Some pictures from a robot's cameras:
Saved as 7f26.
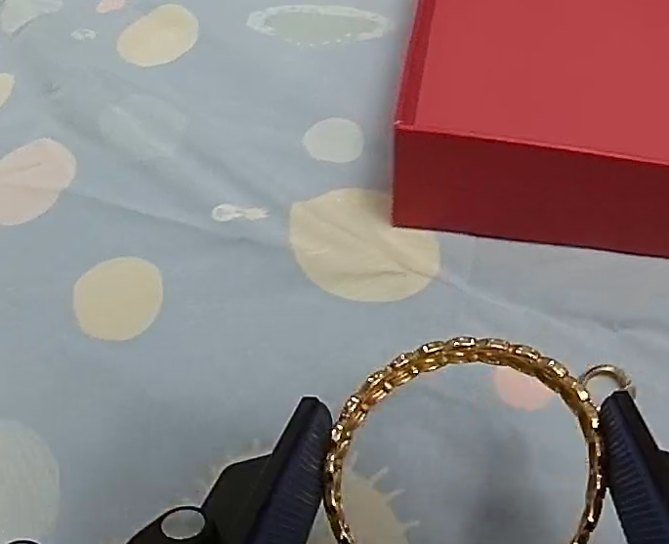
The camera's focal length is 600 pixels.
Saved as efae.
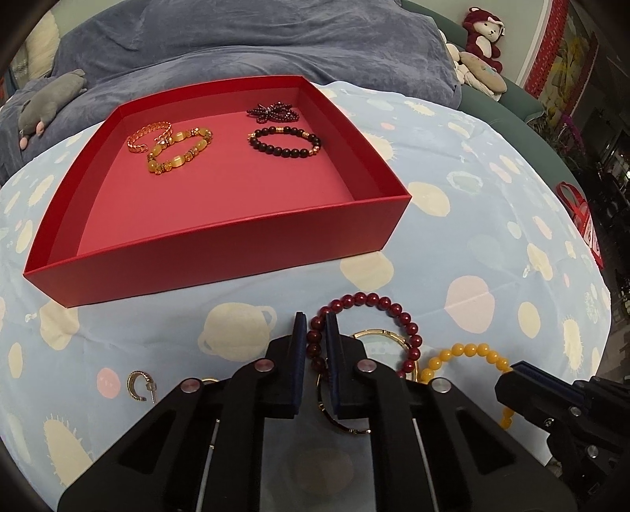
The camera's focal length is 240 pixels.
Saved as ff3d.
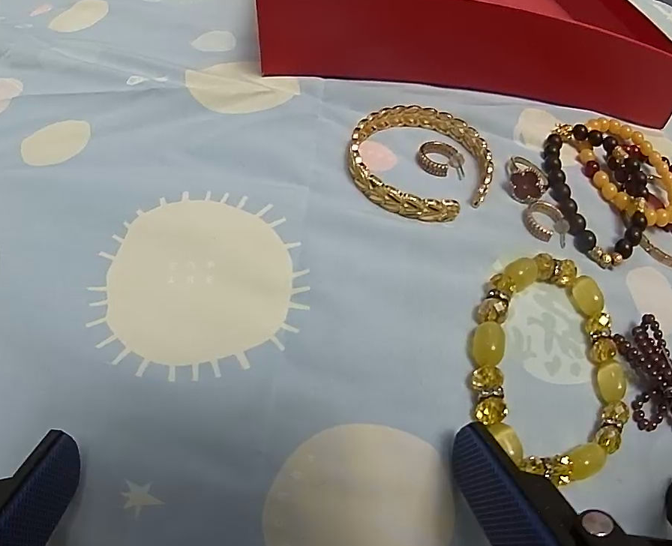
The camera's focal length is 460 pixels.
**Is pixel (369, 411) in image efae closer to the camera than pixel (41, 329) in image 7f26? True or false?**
True.

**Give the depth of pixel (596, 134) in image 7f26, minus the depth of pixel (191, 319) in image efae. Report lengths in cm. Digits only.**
11.2

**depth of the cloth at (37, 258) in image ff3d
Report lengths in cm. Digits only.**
13.8

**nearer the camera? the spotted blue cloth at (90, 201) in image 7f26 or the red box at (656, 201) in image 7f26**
red box

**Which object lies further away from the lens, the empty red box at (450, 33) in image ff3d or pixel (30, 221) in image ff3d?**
empty red box at (450, 33) in image ff3d

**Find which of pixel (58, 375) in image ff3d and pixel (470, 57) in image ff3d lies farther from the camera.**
pixel (470, 57) in image ff3d

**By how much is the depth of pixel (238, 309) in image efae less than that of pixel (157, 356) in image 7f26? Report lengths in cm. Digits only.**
6.2

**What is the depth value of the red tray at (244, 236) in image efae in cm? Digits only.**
10.6

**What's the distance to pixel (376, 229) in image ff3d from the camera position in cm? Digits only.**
15.7

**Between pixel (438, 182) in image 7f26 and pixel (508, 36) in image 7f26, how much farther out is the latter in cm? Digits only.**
8.3

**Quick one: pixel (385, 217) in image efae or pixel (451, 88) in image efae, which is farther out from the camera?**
pixel (451, 88) in image efae

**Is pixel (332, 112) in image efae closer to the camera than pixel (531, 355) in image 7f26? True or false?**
False.

